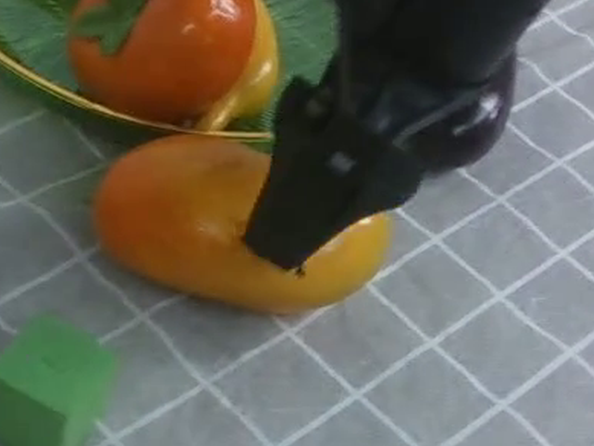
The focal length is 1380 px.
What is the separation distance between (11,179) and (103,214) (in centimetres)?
7.6

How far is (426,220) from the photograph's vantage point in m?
0.672

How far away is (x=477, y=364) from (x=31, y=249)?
200 mm

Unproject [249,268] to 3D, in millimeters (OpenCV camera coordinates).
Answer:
(-19, 18, 542)

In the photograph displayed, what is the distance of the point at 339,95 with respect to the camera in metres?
0.469

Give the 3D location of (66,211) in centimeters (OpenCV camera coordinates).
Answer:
(-10.2, -0.5, 60.7)

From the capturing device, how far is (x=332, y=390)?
1.878ft

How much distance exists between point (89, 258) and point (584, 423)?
0.736 ft

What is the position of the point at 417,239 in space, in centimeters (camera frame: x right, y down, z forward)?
(5.7, 0.8, 66.0)

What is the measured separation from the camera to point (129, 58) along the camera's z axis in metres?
0.591

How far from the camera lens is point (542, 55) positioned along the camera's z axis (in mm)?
802

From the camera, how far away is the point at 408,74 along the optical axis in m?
0.465

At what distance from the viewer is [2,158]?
2.034ft

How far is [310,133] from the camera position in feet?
1.566

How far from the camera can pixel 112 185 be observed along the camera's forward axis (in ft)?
1.814
